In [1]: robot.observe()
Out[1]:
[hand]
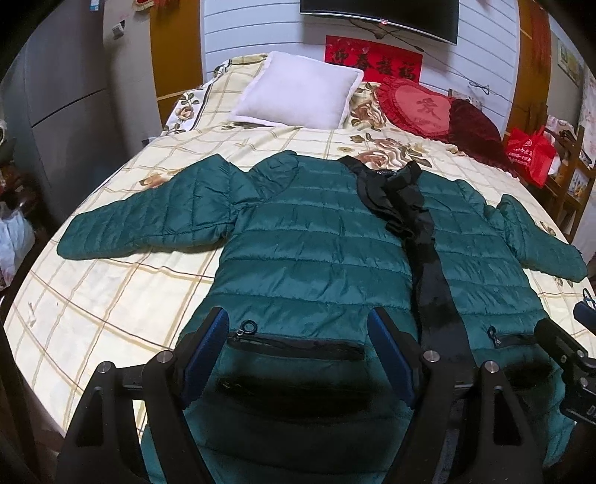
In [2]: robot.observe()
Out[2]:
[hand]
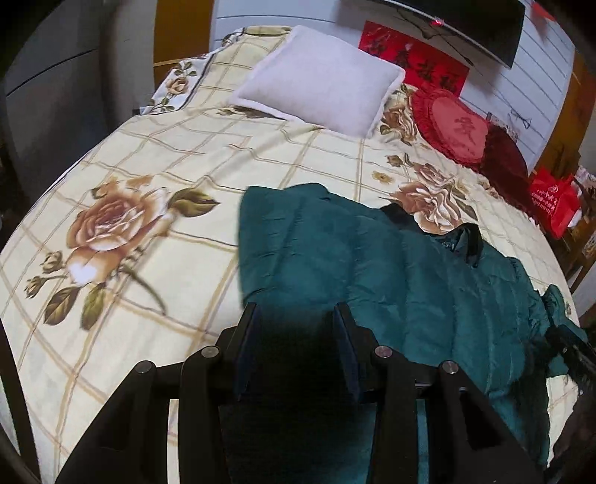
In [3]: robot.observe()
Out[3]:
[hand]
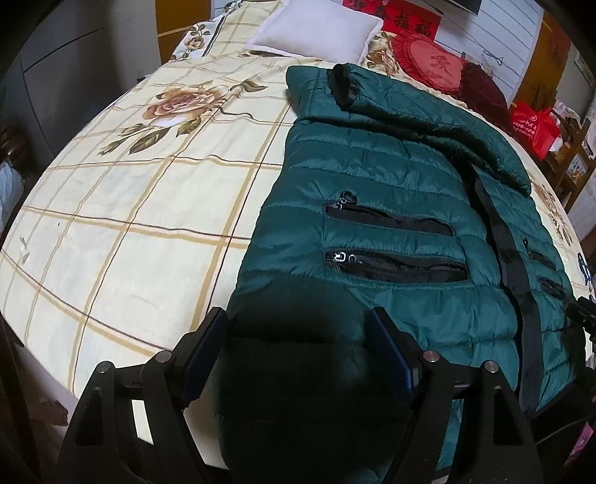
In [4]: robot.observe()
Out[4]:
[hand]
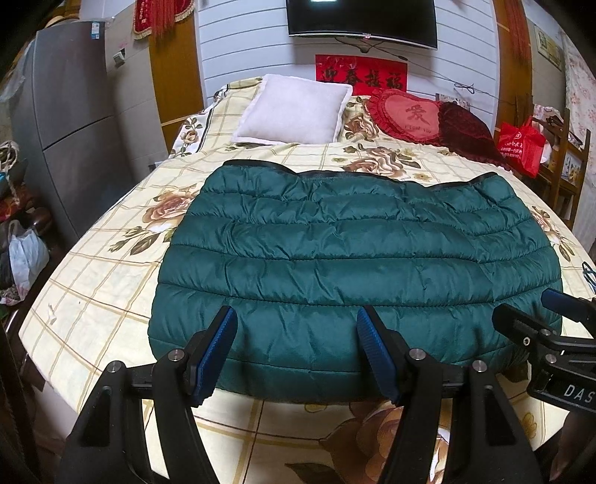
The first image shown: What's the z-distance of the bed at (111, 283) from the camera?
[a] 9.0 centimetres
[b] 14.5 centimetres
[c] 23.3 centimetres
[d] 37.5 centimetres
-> c
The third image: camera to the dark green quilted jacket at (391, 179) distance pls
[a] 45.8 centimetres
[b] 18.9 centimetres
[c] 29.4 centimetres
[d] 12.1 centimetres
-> b
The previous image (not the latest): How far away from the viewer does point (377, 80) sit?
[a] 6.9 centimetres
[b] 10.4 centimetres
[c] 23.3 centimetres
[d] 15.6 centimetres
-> c
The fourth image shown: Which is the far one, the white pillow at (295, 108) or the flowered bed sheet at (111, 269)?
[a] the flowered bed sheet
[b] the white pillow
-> b
